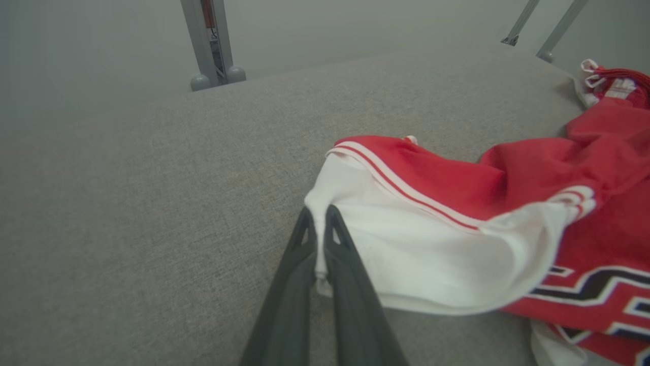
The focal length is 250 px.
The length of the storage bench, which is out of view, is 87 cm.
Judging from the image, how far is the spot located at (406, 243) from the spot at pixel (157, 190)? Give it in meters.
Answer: 0.169 meters.
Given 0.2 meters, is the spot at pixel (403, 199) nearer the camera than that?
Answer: Yep.
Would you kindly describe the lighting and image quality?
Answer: Dim, hazy and low in contrast.
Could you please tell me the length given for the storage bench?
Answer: It is 87 cm.
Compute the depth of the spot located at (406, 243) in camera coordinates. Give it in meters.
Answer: 0.134 meters.
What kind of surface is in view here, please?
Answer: A plain grey, fabric-like surface.
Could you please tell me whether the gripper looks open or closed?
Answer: The gripper looks closed, with its tips pinching some white fabric.
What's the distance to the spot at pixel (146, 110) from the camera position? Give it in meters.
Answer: 0.239 meters.
